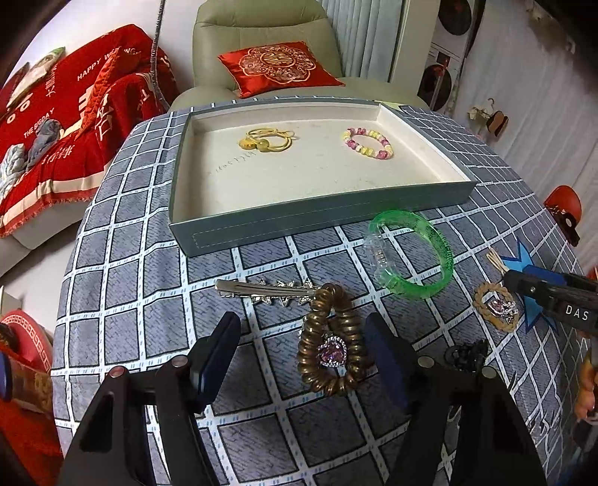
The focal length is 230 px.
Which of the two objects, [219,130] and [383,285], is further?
[219,130]

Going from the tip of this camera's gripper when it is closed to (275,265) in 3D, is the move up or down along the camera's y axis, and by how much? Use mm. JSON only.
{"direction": "up", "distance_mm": 28}

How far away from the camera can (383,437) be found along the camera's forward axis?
0.303 ft

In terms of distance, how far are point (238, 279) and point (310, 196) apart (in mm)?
93

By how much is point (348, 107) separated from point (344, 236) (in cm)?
24.4

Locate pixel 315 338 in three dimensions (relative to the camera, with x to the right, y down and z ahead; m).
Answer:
(0.007, 0.042, 0.111)

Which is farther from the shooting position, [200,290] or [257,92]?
[257,92]

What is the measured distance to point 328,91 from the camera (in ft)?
2.18

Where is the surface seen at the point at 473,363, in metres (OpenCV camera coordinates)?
(0.108, 0.068, 0.103)

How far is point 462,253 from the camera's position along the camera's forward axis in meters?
0.17

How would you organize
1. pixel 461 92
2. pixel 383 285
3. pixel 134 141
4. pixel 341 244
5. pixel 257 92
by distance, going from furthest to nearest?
pixel 461 92, pixel 257 92, pixel 134 141, pixel 341 244, pixel 383 285

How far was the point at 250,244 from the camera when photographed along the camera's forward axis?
6.34 inches

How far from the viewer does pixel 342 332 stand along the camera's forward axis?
12.2 cm

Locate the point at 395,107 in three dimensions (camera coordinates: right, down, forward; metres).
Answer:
(0.211, -0.333, 0.407)

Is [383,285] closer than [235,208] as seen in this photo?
Yes

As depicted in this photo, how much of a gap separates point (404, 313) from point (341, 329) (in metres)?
0.05

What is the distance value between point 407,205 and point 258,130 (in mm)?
186

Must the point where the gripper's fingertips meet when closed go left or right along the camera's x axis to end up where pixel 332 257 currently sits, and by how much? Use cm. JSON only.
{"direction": "right", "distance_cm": 2.2}

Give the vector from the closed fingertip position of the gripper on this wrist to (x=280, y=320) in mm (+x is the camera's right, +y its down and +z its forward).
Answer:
(-12, 3, 0)

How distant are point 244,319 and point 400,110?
1.685 ft

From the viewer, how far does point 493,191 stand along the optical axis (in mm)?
250

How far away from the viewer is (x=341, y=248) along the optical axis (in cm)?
16.5

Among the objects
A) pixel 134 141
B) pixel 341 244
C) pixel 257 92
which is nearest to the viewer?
pixel 341 244

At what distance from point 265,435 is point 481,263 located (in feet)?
0.72

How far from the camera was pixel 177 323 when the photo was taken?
4.86 inches

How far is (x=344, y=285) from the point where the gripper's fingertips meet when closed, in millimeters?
36

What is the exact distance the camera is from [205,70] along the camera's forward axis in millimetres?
732
